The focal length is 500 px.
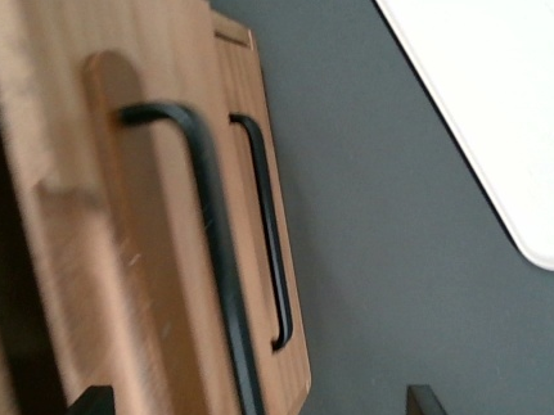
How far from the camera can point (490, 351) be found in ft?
1.415

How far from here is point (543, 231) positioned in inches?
15.80

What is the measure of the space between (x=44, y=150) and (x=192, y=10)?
0.536ft

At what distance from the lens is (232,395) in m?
0.235

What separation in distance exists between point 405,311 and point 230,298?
299 mm

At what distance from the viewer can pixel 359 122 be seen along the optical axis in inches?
17.13

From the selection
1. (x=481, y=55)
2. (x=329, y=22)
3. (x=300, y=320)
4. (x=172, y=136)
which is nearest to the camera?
(x=172, y=136)

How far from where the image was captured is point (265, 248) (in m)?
0.369

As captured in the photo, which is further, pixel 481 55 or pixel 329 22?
pixel 329 22

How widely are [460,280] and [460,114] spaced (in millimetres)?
143

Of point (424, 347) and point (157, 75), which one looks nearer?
point (157, 75)

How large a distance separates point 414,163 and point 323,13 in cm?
15.1

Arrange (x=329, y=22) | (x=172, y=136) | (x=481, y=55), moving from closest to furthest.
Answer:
(x=172, y=136) → (x=481, y=55) → (x=329, y=22)

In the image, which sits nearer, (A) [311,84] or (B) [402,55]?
(B) [402,55]

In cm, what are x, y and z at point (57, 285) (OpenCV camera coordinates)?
(-7.1, 2.6, 16.1)

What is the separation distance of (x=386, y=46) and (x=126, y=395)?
0.347 metres

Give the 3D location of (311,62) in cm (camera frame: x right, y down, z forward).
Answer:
(3.1, -12.7, 43.9)

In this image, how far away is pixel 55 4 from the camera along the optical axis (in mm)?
182

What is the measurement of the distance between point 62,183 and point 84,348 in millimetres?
57

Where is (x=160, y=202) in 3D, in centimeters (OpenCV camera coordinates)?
(-4.9, -0.2, 21.0)

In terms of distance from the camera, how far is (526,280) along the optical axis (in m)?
0.412

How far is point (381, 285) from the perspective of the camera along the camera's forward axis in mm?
453

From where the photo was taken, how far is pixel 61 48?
0.181 m
